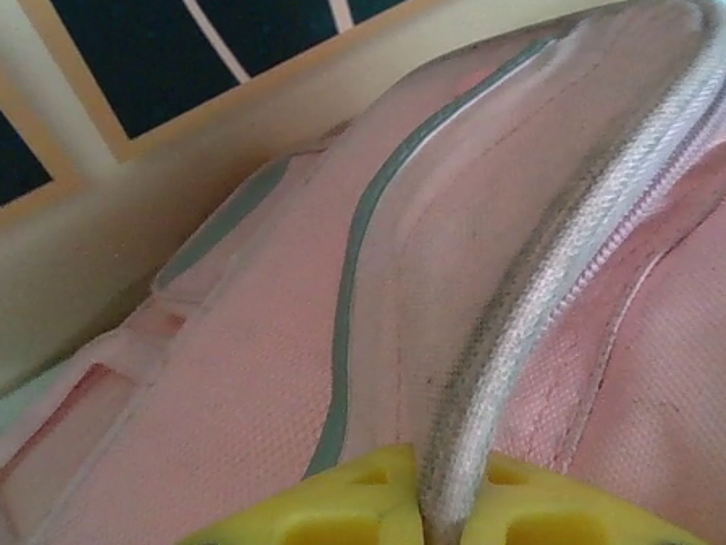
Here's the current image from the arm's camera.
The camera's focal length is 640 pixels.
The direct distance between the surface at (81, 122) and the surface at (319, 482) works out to 30 cm.
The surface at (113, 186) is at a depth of 37 cm.
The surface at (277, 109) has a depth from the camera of 40 cm.
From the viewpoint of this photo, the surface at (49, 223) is 36 cm away.
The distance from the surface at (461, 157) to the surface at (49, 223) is 30 cm.
